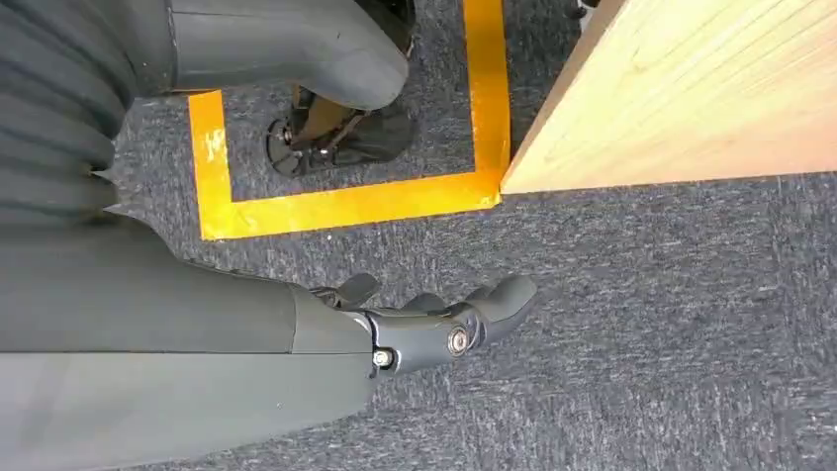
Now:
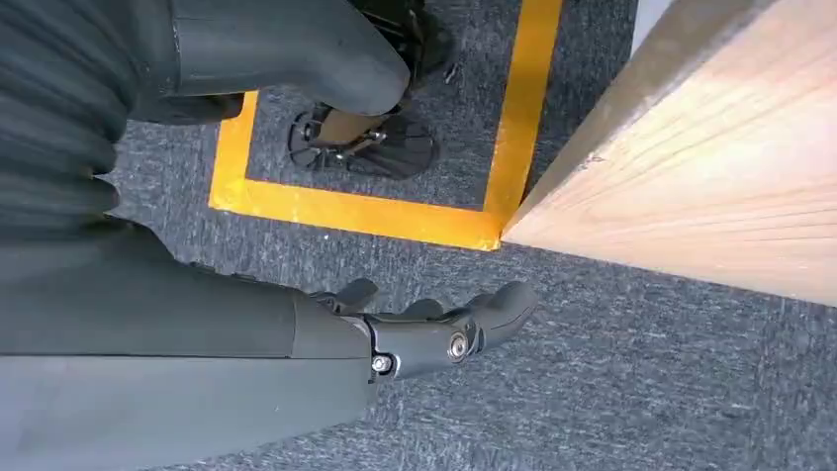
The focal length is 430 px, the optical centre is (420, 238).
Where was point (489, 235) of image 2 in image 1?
[488, 192]
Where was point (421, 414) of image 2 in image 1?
[469, 384]
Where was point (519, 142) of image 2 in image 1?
[493, 96]
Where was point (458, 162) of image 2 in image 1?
[440, 130]
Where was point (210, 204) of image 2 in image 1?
[203, 237]
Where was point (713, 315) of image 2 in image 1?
[719, 209]
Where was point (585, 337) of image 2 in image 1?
[606, 265]
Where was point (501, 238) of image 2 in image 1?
[501, 192]
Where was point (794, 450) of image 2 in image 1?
[827, 314]
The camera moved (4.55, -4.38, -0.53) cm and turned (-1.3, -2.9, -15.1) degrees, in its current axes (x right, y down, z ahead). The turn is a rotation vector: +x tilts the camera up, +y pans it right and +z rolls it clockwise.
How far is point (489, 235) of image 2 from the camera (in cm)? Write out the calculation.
In image 1: (488, 192)
Lens distortion: small
Corrected for the turn = (488, 192) rotated by (1.3, 2.9, 15.1) degrees = (522, 204)
Shift in x = 522 - 489 = 33 px
Pixels from centre = 522 - 420 = 102 px
Depth = (focal length × move right - pixels from centre × move ahead) / shift = (430 × 4.55 - 102 × (-0.53)) / 33 = (1956.5 - (-54.06)) / 33 = 2010.56 / 33 = 60.9 cm
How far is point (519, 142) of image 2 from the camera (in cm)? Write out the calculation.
In image 1: (493, 96)
Lens distortion: small
Corrected for the turn = (493, 96) rotated by (1.3, 2.9, 15.1) degrees = (553, 111)
Shift in x = 553 - 519 = 34 px
Pixels from centre = 553 - 420 = 133 px
Depth = (focal length × move right - pixels from centre × move ahead) / shift = (430 × 4.55 - 133 × (-0.53)) / 34 = (1956.5 - (-70.49)) / 34 = 2026.99 / 34 = 59.6 cm
